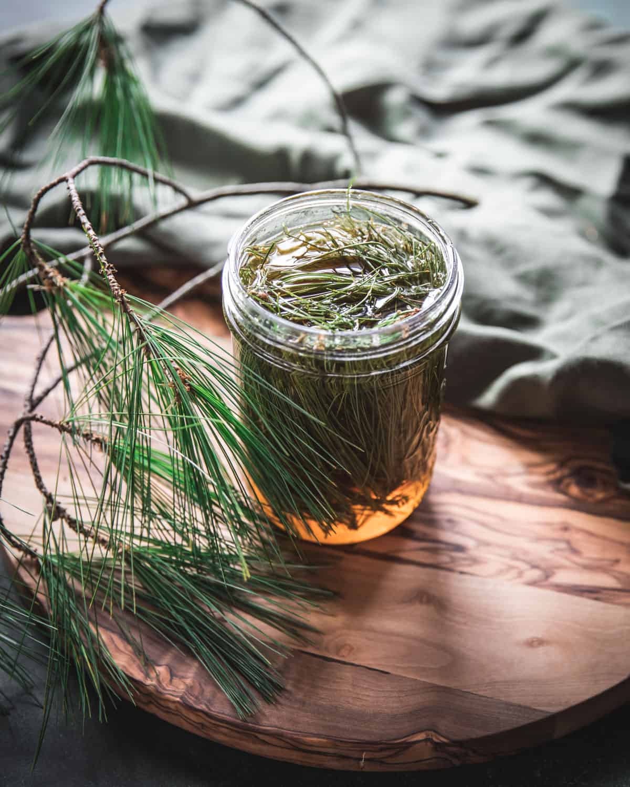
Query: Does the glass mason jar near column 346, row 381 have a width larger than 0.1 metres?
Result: No.
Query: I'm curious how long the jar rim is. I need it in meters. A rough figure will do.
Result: 0.08 metres.
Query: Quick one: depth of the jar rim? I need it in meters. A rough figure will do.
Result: 0.39 metres.
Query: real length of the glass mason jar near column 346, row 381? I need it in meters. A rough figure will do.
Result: 0.13 metres.
